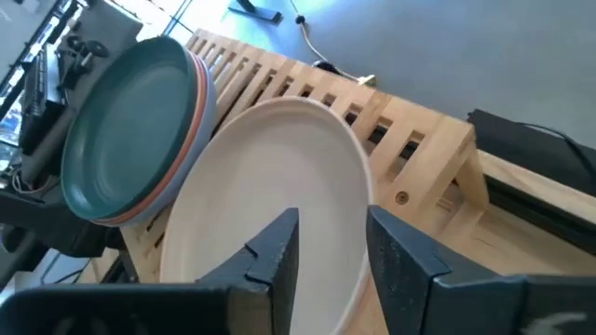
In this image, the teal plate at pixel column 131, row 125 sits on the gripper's left.
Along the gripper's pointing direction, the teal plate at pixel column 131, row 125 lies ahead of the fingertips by 0.227 meters.
